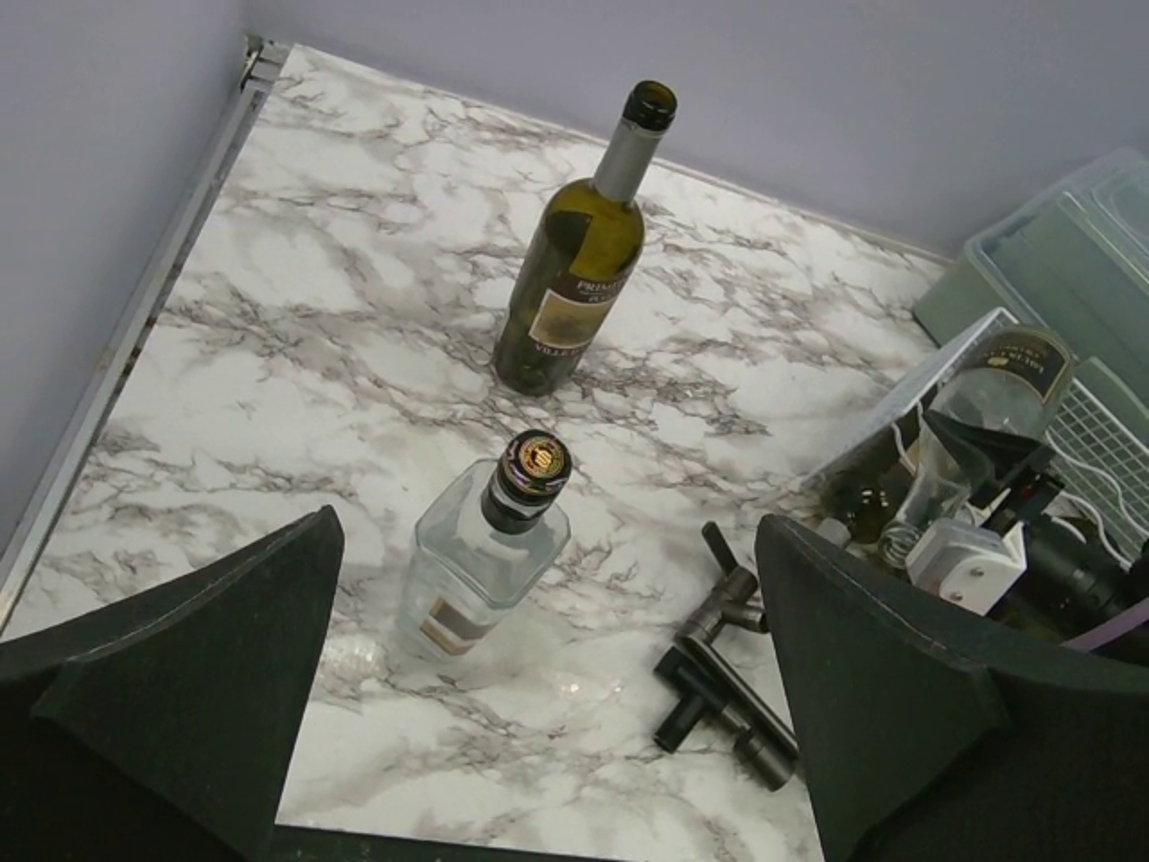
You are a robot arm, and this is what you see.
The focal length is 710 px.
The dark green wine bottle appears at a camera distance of 47.3 centimetres.
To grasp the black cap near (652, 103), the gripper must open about 2.7 centimetres.
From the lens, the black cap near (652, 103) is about 39.2 centimetres away.
